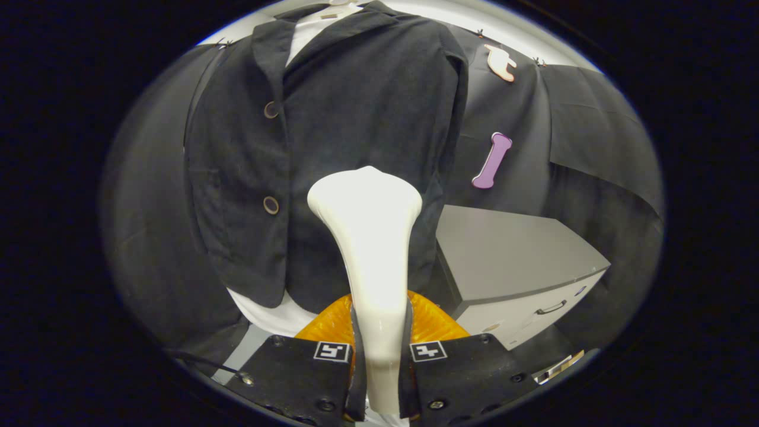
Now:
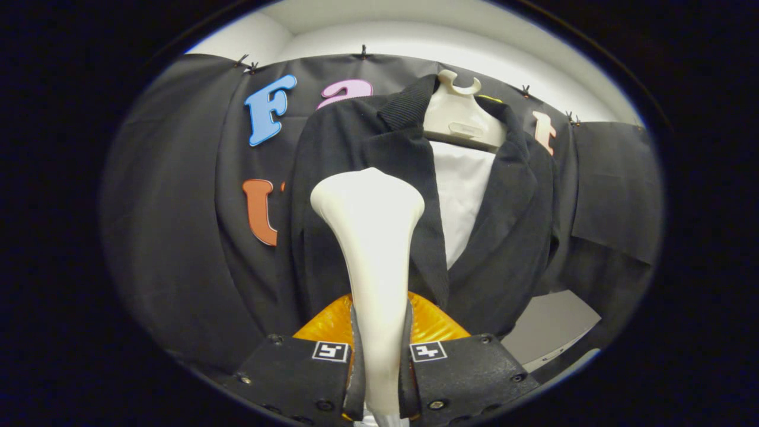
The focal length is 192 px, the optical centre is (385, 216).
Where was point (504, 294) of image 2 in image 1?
[364, 98]
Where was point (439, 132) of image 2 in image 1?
[308, 24]
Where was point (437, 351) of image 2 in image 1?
on the gripper
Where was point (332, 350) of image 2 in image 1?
on the gripper
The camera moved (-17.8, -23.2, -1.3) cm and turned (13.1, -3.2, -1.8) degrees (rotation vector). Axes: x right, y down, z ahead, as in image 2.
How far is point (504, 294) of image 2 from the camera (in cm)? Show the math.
Match in image 1: (364, 98)
Lens distortion: too large to triangulate
Depth by eye: about 21.0 cm
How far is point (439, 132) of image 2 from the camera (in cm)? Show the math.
Match in image 1: (308, 24)
Lens distortion: too large to triangulate
Depth by eye: about 20.5 cm
